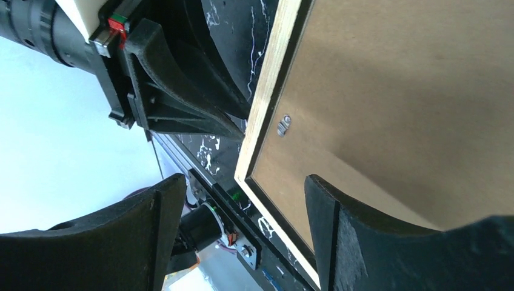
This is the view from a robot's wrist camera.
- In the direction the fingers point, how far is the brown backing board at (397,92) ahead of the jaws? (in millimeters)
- About 12 millimeters
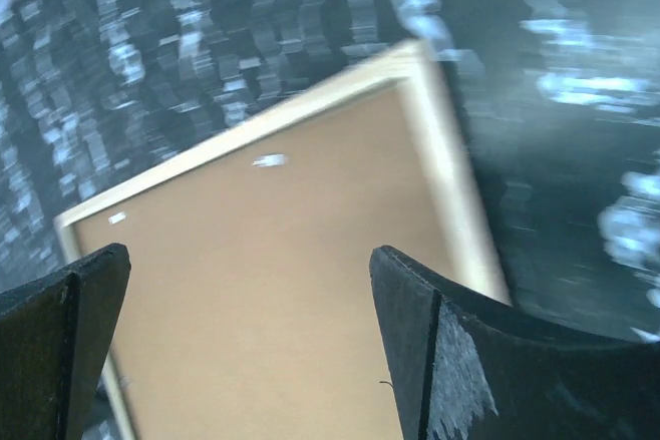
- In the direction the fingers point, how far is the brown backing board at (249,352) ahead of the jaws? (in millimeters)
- About 54 millimeters
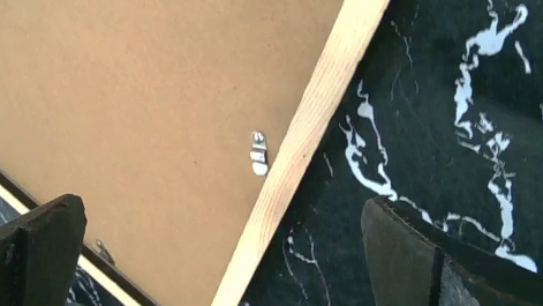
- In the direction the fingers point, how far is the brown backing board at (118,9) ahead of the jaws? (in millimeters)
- About 138 millimeters
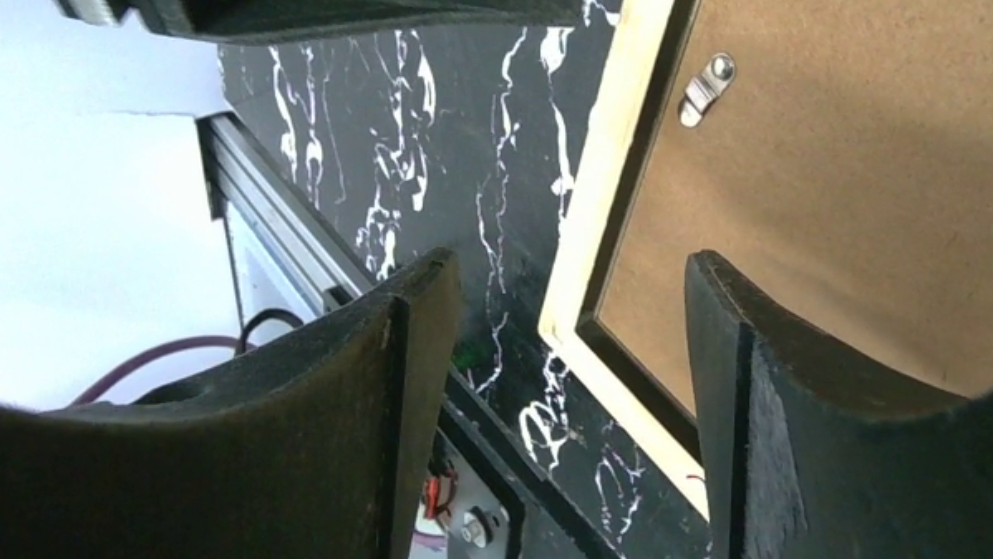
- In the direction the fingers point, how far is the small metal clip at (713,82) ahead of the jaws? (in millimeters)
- About 48 millimeters
